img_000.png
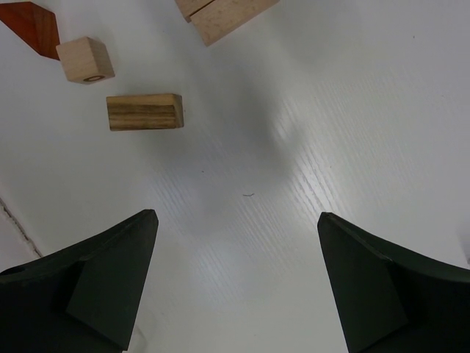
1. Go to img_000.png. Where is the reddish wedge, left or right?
left
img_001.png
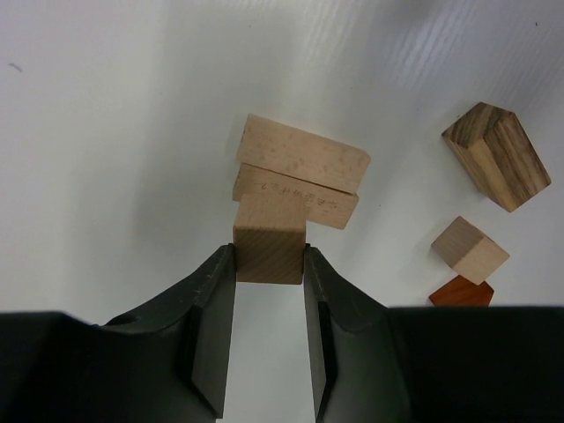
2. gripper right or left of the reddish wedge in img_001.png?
left
